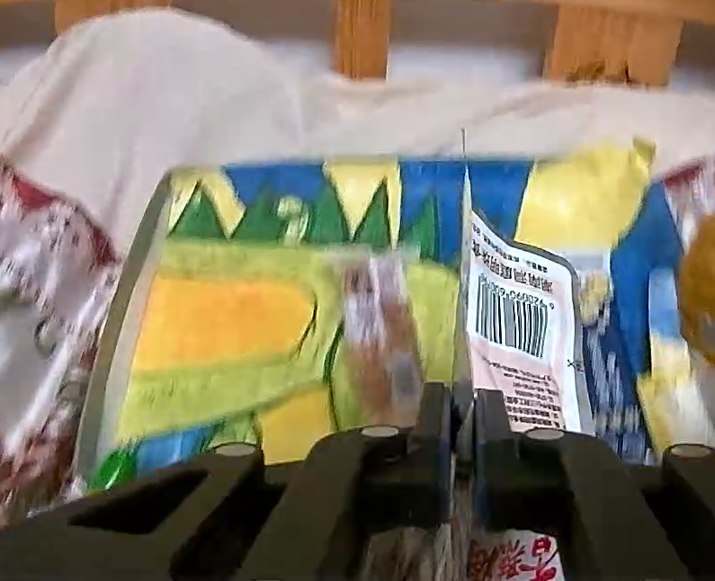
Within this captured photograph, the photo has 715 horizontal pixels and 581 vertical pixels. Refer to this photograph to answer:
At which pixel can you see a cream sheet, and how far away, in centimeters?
[170, 96], 48.9 centimeters

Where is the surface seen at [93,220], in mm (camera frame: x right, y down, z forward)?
(-193, -47, 457)

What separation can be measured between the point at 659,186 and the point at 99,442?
0.394 m

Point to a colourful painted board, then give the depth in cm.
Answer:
[241,319], 42.3 cm

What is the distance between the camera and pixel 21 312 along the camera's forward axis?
0.393 m

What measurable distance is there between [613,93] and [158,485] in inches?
20.80

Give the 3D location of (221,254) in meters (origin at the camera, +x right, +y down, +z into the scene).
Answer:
(-0.096, -0.024, 0.462)

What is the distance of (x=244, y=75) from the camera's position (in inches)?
19.65

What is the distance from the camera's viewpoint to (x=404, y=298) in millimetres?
385

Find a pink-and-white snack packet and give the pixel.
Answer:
(522,328)

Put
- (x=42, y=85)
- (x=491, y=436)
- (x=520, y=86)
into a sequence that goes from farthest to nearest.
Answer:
(x=520, y=86), (x=42, y=85), (x=491, y=436)

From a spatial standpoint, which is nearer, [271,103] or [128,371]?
[128,371]

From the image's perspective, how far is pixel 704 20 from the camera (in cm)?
50.3

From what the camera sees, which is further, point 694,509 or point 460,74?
point 460,74

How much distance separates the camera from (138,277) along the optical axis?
1.411 feet

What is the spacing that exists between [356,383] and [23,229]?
0.257m

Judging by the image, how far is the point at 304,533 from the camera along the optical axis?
7.5 cm

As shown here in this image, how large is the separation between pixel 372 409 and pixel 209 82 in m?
0.298

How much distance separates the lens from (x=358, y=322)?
1.238ft

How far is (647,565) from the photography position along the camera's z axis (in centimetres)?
6.3
